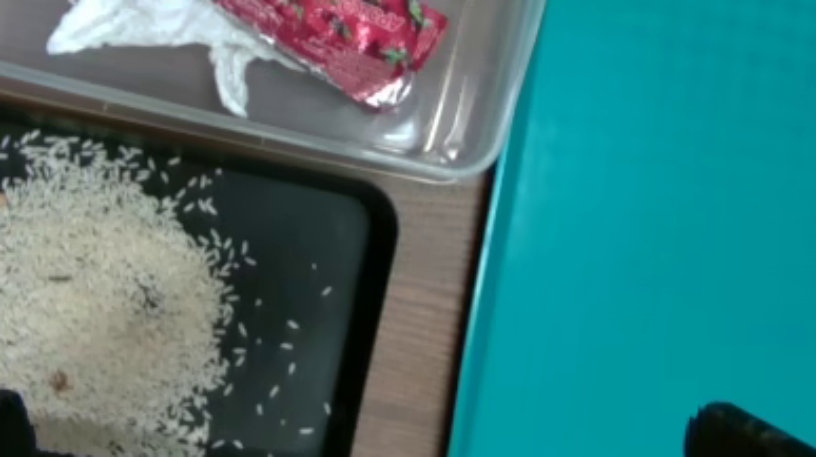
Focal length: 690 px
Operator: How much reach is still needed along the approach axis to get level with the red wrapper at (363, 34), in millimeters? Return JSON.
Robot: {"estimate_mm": 268}
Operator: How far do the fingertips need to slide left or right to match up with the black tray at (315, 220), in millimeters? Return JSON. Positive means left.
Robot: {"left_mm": 26}
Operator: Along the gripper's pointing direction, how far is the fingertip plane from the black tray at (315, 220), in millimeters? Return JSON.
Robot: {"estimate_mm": 259}
